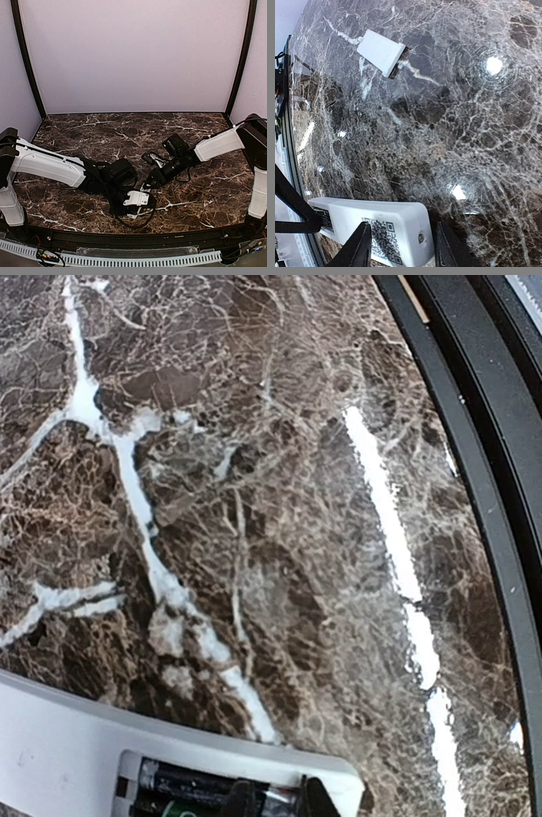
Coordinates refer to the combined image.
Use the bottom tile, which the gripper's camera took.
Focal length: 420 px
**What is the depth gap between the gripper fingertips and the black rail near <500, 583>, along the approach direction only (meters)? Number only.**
0.041

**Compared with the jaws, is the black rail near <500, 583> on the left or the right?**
right

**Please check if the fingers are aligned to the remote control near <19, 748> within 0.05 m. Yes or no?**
no

